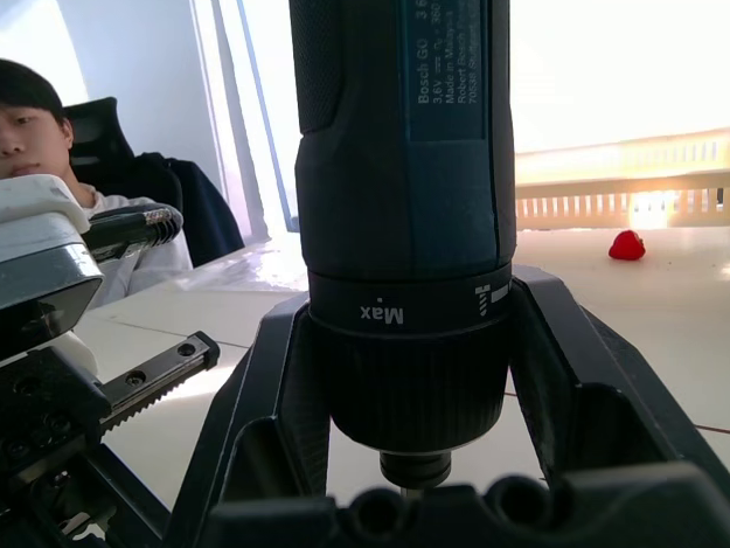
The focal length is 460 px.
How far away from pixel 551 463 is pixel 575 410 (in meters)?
0.01

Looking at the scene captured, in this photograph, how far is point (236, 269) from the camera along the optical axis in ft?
2.58

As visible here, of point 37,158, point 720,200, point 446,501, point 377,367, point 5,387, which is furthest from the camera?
point 37,158

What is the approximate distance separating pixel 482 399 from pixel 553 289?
0.90 inches

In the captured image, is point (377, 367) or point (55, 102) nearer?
point (377, 367)

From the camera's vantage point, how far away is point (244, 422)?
61 millimetres

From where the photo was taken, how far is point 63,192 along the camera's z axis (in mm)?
100

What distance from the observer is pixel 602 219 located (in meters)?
0.59

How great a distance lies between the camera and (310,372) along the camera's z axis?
80 mm

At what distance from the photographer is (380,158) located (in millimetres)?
66

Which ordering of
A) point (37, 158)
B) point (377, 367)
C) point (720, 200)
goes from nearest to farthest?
point (377, 367)
point (720, 200)
point (37, 158)

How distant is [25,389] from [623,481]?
0.473 ft

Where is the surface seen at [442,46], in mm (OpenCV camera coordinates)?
(11, -32, 63)

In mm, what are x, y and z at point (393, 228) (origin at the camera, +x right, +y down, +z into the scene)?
(4, -7, 68)

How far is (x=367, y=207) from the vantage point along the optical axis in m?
0.07

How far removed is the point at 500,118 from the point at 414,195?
0.02 meters

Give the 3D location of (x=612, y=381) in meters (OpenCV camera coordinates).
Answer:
(0.033, 0.014, 0.060)

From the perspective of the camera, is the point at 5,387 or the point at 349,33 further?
the point at 5,387

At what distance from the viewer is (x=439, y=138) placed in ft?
0.21

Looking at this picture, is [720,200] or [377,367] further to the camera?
[720,200]

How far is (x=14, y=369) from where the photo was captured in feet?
0.41

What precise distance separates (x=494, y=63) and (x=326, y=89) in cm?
2.5
